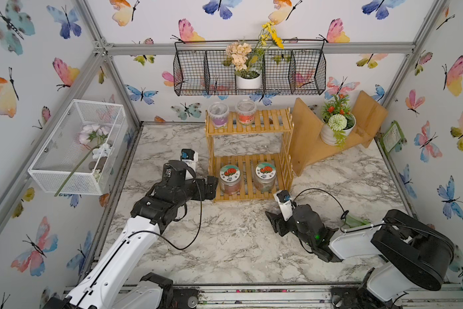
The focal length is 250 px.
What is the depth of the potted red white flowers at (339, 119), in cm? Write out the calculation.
Real span ≈ 20.1 cm
Opposite edges: (337, 145), (341, 93)
Span in the image = √((341 − 337)² + (145 − 93)²) = 52 px
Depth = focal length × real span / span in the image = 250 × 20.1 / 52 = 96.6 cm
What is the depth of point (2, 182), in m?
0.563
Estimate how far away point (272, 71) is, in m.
1.013
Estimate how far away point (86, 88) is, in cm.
82.9
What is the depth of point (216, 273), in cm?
80.9
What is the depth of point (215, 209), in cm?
94.9
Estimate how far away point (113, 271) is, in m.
0.443
